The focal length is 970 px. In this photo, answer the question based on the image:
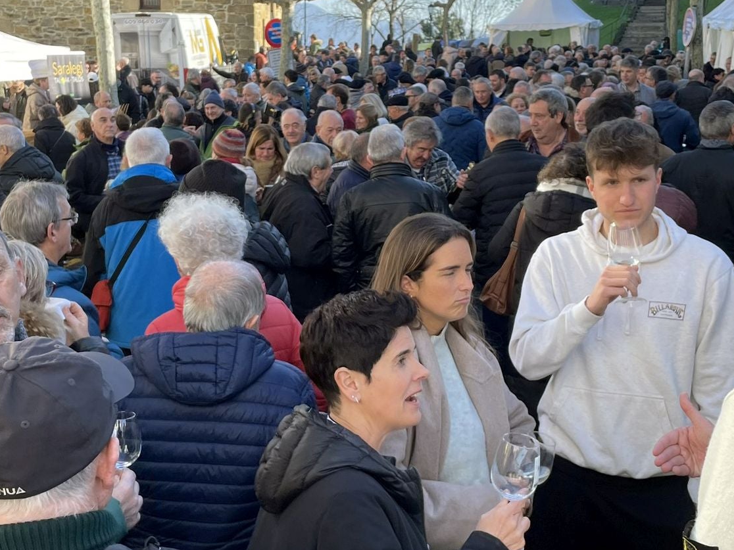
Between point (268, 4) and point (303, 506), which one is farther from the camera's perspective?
point (268, 4)

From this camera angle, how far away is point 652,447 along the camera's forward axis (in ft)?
8.88

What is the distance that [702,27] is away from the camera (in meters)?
25.6

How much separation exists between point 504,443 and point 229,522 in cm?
82

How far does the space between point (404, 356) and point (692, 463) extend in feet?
2.70

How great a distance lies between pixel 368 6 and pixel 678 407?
23219mm

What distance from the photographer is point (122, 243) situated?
189 inches

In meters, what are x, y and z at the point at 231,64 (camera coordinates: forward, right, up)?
(28.38, -3.84, 6.01)

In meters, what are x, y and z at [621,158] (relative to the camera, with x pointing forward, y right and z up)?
(2.83, 0.75, 0.35)

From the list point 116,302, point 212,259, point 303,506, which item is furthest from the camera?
point 116,302

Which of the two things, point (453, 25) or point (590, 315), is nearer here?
point (590, 315)

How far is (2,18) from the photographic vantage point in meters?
31.8

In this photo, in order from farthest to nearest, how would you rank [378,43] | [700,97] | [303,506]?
[378,43] → [700,97] → [303,506]

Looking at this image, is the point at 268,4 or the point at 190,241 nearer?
the point at 190,241

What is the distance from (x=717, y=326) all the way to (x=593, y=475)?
0.56 meters

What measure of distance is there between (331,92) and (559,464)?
10.5 meters

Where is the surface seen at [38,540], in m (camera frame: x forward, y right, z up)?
(1.35, -0.45, -0.37)

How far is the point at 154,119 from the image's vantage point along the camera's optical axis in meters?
10.8

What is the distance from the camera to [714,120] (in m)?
6.04

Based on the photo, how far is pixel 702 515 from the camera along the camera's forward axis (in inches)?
62.7

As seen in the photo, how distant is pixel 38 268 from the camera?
3.40 metres

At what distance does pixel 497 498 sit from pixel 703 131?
175 inches

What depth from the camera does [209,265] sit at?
3051 millimetres
